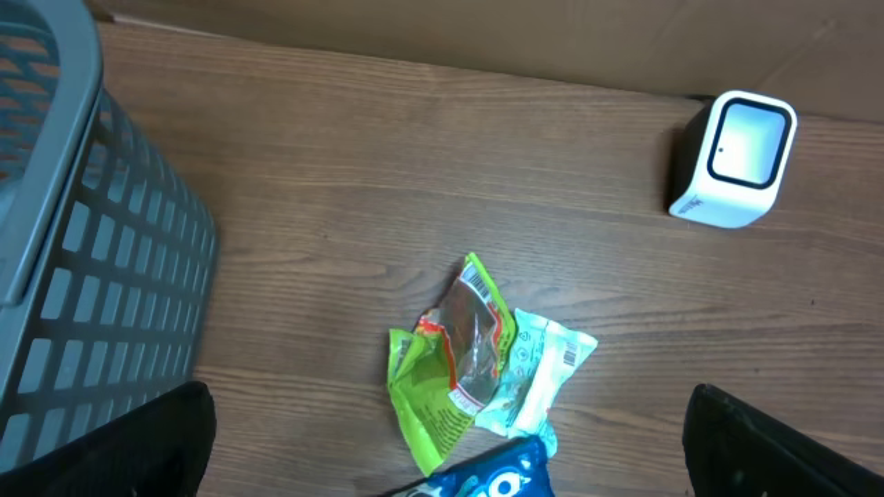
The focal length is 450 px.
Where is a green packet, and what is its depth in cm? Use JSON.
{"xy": [446, 361], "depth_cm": 40.9}
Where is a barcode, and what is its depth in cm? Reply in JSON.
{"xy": [569, 344], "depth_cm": 44.1}
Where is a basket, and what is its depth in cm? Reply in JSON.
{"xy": [108, 253], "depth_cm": 27.3}
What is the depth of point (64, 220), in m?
0.21
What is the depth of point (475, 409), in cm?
40.0
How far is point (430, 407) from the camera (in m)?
0.40
